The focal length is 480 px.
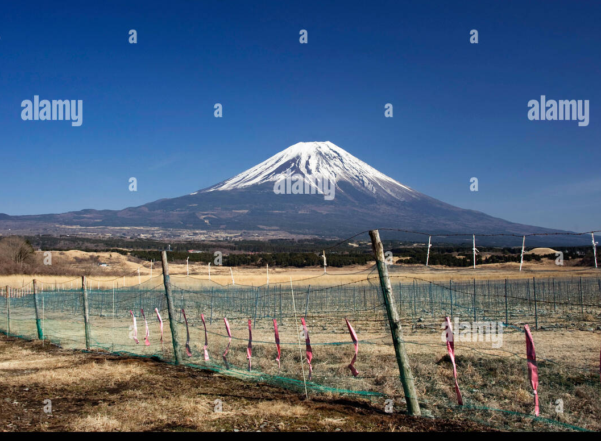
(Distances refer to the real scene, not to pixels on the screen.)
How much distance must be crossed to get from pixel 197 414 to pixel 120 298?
106ft

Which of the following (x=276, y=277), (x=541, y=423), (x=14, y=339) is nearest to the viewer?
(x=541, y=423)

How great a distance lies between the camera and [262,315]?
28.3 m

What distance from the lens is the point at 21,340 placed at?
14335 millimetres

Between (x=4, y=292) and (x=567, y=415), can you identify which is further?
(x=4, y=292)

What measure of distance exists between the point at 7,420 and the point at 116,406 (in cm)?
127

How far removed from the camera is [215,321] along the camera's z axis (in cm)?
2413

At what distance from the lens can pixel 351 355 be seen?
39.1ft

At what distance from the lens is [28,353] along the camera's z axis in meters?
11.9

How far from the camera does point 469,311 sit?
84.2 ft

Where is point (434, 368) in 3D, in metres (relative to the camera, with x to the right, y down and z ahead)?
(2.69, 2.97, 9.64)

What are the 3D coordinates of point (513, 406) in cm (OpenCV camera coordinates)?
(307, 268, 692)

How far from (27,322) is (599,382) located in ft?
65.4

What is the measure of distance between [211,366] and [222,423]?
4.20m

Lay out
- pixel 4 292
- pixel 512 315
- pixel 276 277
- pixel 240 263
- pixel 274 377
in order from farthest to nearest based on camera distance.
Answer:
pixel 240 263
pixel 276 277
pixel 4 292
pixel 512 315
pixel 274 377

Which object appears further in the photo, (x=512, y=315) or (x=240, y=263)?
(x=240, y=263)

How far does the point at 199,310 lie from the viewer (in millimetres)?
27016

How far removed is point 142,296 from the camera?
1289 inches

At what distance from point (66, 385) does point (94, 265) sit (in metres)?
54.4

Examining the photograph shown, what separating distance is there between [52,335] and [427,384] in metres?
12.8

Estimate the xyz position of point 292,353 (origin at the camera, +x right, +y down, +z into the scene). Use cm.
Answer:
(-20, 335, 1212)

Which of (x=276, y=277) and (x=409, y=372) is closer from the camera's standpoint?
(x=409, y=372)

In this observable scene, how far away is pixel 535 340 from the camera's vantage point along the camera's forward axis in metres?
13.8
